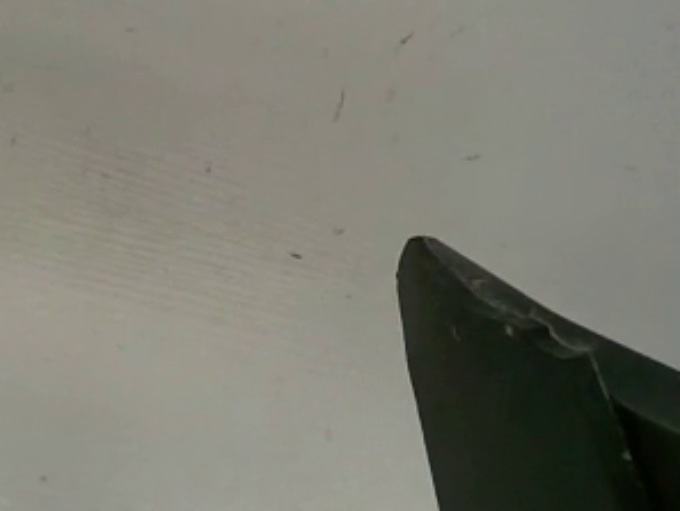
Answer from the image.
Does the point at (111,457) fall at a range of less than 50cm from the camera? yep
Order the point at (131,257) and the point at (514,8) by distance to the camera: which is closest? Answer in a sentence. The point at (131,257) is nearer the lens.
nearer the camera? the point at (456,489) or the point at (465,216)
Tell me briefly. The point at (456,489), I think.
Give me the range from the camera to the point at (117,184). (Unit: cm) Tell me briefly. Approximately 36.6cm.
